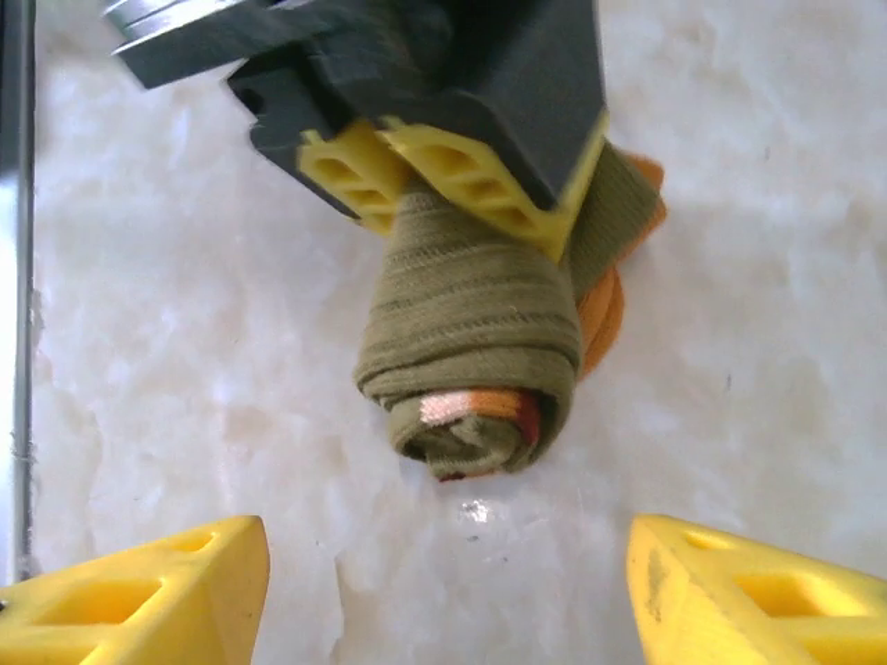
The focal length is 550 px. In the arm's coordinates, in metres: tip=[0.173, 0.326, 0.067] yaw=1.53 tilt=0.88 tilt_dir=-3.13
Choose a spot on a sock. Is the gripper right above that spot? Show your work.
Sock: pixel (473, 333)
Where the gripper would land: (459, 558)
Error right in the image: about 0.005 m
Error up in the image: about 0.044 m
Image right, in the arm's axes = (cos(yaw), sin(yaw)) = (cos(1.53), sin(1.53)) = (0.041, 0.999)
Image up, in the arm's axes = (-sin(yaw), cos(yaw)) = (-0.999, 0.041)
Move = error right * image right + error up * image up = 0.005 * (0.041, 0.999) + 0.044 * (-0.999, 0.041) = (-0.044, 0.007) m
Goal = tip + move = (0.173, 0.326) + (-0.044, 0.007) = (0.129, 0.333) m
Distance to move = sqrt((-0.044)^2 + 0.007^2) = 0.045 m
Lined up (within 0.02 m)? 0.045 >= 0.02, so no
